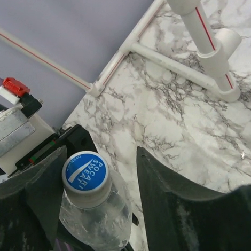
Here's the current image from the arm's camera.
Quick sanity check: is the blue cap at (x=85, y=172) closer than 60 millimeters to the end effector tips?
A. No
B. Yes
B

